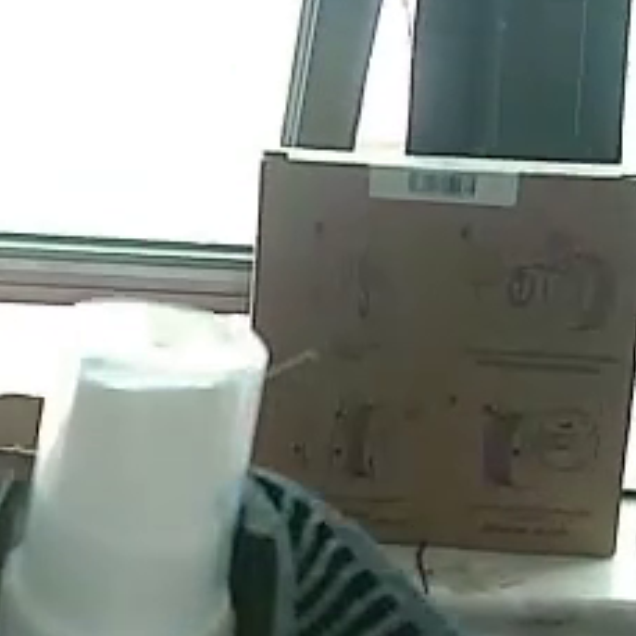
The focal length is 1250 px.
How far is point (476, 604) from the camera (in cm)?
54.1
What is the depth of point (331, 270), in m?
0.59
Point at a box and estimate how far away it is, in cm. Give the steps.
Position in the image: (445, 306)
Endpoints: (429, 542), (457, 159)
Apparent span = √((457 − 429)² + (542 − 159)²) = 384 px
Physical span ≈ 18.3 cm
Distance from the camera = focal length × physical span ÷ apparent span = 1250 × 18.3 ÷ 384 = 59.6 cm
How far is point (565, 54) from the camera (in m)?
0.77
